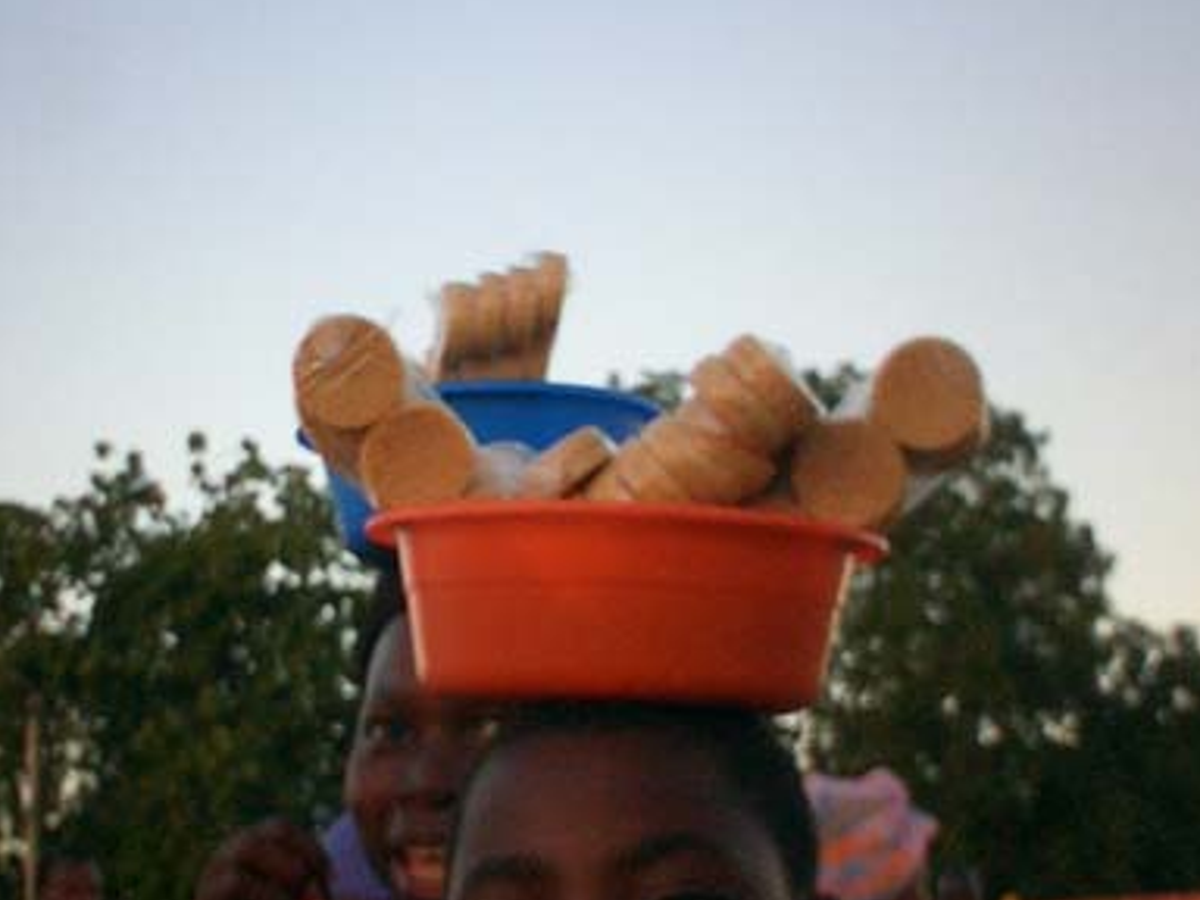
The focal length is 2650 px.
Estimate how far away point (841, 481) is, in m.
2.102
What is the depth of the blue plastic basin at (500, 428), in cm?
259.8
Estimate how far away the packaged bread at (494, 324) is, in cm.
267.2
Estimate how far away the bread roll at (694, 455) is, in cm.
204.1
